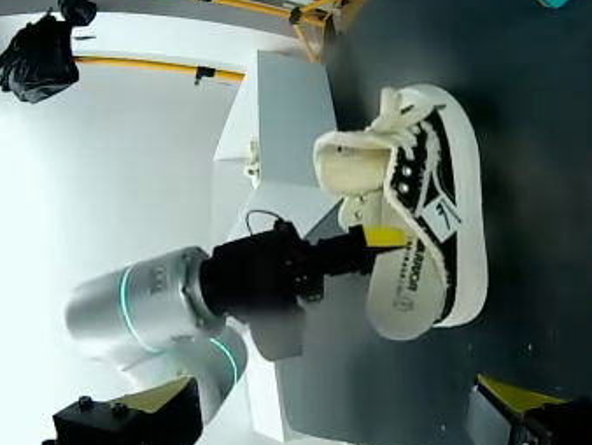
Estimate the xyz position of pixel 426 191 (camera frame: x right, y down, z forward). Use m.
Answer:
(0.110, -0.027, 0.300)

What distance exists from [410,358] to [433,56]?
36.3cm

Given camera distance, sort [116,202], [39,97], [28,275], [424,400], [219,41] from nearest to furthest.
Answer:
1. [424,400]
2. [39,97]
3. [28,275]
4. [116,202]
5. [219,41]

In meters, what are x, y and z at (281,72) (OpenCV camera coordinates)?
(-0.031, -0.266, 0.619)

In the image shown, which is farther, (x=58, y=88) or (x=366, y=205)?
(x=58, y=88)

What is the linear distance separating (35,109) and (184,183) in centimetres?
103.1

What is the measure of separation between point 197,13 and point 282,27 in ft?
1.881

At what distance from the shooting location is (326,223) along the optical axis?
620 mm

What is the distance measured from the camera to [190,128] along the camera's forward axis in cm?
191.5

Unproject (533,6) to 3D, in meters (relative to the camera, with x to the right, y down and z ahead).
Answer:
(0.216, -0.216, 0.254)

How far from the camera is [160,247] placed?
1.658 meters

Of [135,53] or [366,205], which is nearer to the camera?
[366,205]

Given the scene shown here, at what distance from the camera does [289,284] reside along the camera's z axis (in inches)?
12.76

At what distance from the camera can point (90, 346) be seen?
0.350 metres

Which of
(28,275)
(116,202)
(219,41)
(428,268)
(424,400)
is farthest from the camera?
(219,41)

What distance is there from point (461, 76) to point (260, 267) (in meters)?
0.289

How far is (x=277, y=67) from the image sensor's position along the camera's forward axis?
0.622 metres

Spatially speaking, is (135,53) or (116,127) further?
(135,53)

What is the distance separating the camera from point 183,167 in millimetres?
1832

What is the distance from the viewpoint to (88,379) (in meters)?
1.327

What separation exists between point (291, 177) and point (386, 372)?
29.7cm

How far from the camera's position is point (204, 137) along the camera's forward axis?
1927 millimetres

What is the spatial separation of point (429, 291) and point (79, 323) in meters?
0.364
